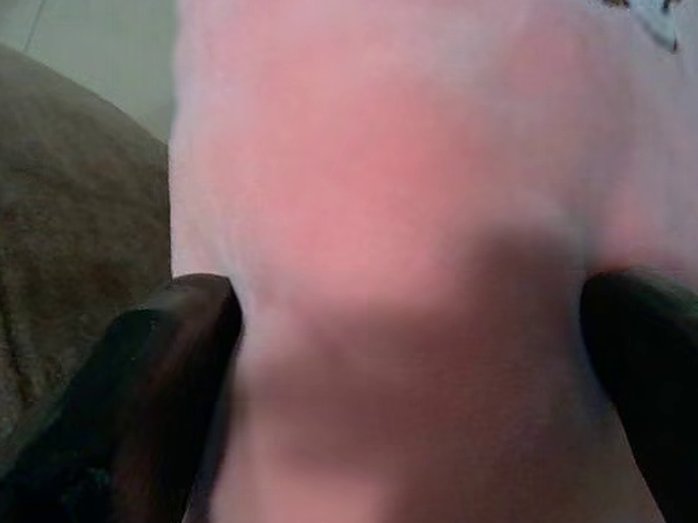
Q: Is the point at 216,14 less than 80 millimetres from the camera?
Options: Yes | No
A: No
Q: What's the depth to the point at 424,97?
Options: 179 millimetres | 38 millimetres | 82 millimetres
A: 82 millimetres
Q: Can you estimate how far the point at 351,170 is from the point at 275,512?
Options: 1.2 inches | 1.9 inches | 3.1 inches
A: 1.9 inches
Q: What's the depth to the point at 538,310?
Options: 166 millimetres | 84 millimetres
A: 84 millimetres
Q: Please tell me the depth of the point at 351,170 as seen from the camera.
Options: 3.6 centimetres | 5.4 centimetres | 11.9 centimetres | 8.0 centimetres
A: 8.0 centimetres
